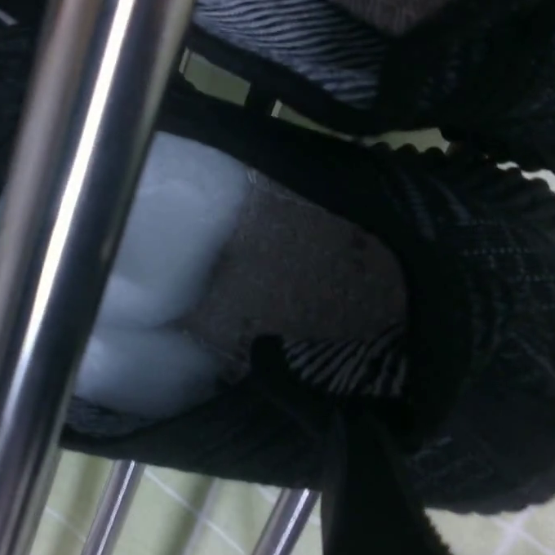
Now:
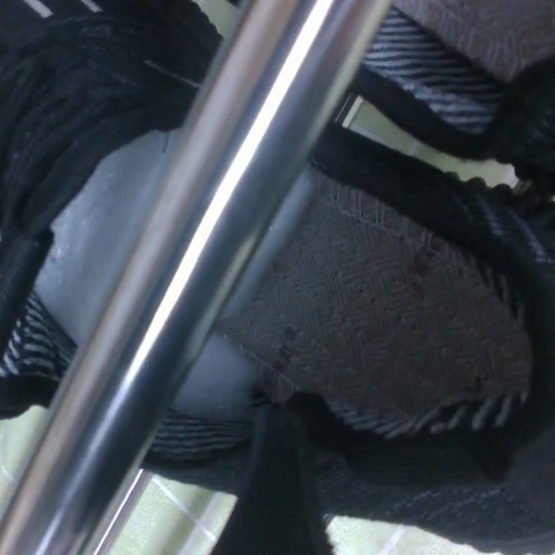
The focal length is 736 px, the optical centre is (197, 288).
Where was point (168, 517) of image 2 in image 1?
[170, 512]
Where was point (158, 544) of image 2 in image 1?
[164, 541]
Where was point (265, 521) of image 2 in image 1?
on the gripper
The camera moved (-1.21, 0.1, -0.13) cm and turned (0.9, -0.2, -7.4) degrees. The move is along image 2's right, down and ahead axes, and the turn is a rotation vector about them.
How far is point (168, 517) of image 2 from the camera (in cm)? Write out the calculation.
Same point in image 1: (170, 512)
Lens distortion: small
Without the rotation = (170, 512) rotated by (-0.9, 0.2, 7.4) degrees = (143, 519)
Shift in x = 143 − 168 = -25 px
Pixels from centre = 143 − 197 = -54 px
Depth = (focal length × move right − pixels from centre × move ahead) / shift = (736 × (-1.21) − (-54) × (-0.13)) / (-25) = (-890.56 − 7.02) / (-25) = -897.58 / (-25) = 35.9 cm
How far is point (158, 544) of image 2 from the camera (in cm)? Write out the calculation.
Same point in image 1: (164, 541)
Lens distortion: small
Without the rotation = (164, 541) rotated by (-0.9, 0.2, 7.4) degrees = (133, 548)
Shift in x = 133 − 158 = -25 px
Pixels from centre = 133 − 197 = -64 px
Depth = (focal length × move right − pixels from centre × move ahead) / shift = (736 × (-1.21) − (-64) × (-0.13)) / (-25) = (-890.56 − 8.32) / (-25) = -898.88 / (-25) = 36.0 cm
